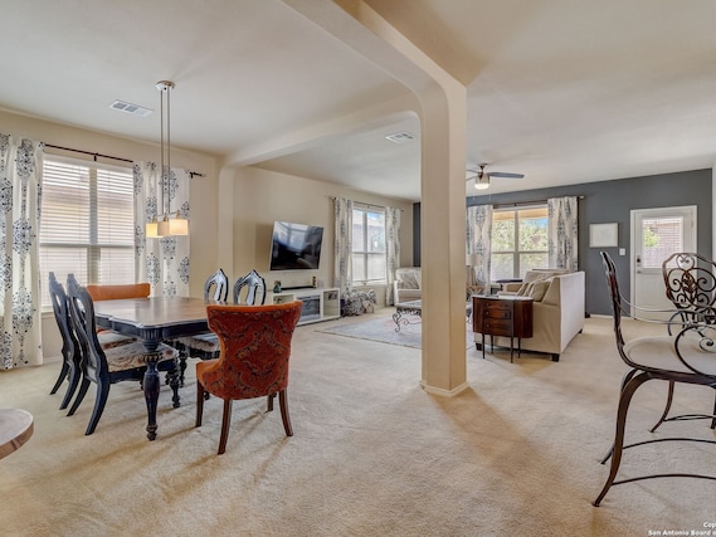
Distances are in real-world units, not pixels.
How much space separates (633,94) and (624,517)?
3.48m

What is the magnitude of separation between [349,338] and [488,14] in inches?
160

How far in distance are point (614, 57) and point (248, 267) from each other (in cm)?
516

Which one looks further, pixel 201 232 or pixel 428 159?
pixel 201 232

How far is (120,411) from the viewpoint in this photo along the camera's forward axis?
284 centimetres

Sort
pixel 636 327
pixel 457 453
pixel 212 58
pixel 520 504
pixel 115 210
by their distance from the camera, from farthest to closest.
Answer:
1. pixel 636 327
2. pixel 115 210
3. pixel 212 58
4. pixel 457 453
5. pixel 520 504

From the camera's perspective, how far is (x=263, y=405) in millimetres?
2947

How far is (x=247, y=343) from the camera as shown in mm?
2192

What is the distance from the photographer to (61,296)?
109 inches

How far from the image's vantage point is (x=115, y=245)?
4.68 meters

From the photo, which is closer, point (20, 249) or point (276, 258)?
point (20, 249)

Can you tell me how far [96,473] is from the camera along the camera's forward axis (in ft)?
6.66

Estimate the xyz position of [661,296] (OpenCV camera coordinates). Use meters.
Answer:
(5.20, 0.48, 6.87)

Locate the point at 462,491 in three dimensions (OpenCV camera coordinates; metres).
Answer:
(0.49, 1.05, 1.88)

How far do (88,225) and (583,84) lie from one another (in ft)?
17.0

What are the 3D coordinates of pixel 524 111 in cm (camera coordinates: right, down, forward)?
(164, -155, 393)

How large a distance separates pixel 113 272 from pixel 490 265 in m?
6.79

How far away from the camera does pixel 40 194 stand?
4050mm

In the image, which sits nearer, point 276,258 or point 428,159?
point 428,159

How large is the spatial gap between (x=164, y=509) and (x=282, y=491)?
513 millimetres

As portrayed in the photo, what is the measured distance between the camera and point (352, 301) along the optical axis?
7.67m

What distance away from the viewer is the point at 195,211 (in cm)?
541

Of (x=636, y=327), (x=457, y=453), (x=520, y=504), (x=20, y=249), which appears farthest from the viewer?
(x=636, y=327)
